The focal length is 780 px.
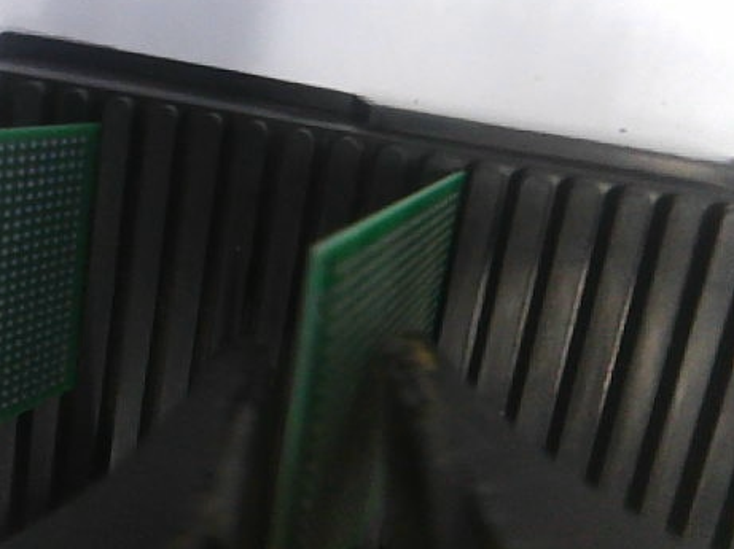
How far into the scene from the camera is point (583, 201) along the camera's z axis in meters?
0.154

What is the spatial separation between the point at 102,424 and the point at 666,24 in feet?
0.514

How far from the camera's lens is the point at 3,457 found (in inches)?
6.99

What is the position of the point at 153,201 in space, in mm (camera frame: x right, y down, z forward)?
(-45, -15, 160)

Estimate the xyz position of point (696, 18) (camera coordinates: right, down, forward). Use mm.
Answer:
(75, -58, 180)

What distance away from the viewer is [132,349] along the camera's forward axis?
0.553ft

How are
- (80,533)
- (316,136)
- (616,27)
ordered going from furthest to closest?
(616,27) > (316,136) > (80,533)

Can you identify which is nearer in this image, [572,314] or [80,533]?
[80,533]

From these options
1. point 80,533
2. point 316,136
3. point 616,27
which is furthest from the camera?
point 616,27

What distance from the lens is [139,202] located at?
6.32 inches

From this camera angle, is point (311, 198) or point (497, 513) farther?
point (311, 198)

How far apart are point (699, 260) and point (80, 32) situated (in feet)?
0.497

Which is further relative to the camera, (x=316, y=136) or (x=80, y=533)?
(x=316, y=136)

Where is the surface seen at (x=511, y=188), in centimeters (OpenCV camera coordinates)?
(2.9, -1.7, 15.6)

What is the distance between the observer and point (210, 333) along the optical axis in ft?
0.549

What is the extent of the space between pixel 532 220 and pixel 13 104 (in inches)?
4.29

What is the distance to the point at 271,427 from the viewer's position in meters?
0.098

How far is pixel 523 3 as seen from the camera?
0.181 m

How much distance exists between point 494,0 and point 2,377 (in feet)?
0.444

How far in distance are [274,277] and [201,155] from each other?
0.030 m

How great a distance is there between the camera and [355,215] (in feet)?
0.522

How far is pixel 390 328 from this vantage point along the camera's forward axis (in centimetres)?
12.6

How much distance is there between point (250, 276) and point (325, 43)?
0.205 feet
